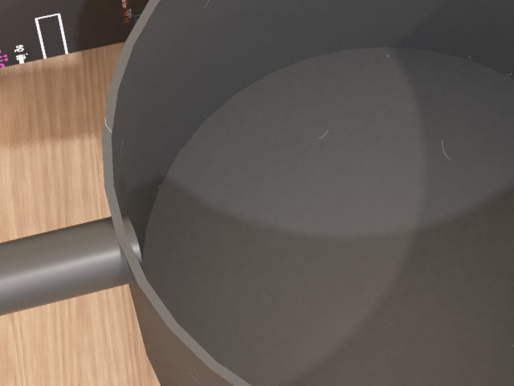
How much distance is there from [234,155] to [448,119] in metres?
0.084

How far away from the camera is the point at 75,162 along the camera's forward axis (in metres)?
0.695

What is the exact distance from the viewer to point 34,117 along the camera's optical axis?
70.3cm

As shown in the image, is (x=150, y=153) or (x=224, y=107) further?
(x=224, y=107)

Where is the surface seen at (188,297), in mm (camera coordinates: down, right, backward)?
(39, -25, -667)

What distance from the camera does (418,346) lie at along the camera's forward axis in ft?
2.163

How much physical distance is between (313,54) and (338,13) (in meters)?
0.029

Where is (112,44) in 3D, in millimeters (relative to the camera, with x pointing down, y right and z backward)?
(-59, -57, -716)

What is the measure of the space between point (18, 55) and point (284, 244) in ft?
0.428

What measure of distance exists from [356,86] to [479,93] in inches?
1.89

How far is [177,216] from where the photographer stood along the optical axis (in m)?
0.680

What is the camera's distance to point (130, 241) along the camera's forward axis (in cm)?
55.7

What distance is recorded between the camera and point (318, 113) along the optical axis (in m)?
0.698

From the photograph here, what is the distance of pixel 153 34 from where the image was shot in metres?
0.600

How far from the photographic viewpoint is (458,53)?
27.78 inches

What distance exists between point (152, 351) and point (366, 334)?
0.284ft

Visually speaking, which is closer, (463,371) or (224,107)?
(463,371)

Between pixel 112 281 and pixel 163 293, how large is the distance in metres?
0.109

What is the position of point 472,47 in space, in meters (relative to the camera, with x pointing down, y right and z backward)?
(-0.057, 0.084, -0.698)

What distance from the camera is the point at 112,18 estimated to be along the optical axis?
696 mm
